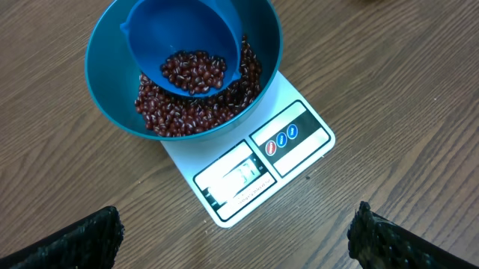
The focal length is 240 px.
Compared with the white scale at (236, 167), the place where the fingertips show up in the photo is lower.
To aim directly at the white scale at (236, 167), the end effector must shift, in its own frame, down.
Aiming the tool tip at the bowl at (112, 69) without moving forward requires 121 millimetres to the left and 27 millimetres up.
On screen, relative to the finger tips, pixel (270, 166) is higher.
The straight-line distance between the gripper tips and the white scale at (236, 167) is 156 millimetres.
